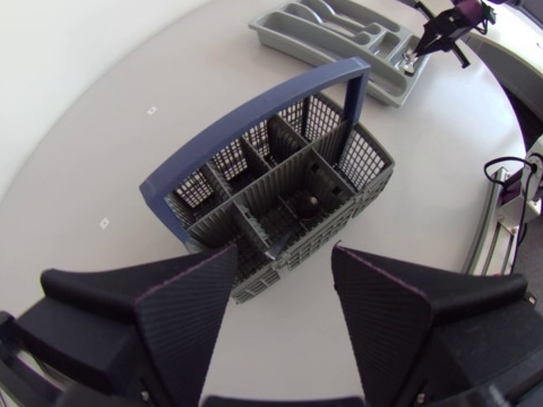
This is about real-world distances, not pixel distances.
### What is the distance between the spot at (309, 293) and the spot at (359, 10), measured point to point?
26.2in

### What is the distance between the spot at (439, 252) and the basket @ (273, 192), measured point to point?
10.6in

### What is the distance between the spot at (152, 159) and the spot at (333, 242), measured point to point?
12.7in

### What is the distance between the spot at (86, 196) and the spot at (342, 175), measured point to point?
17.7in

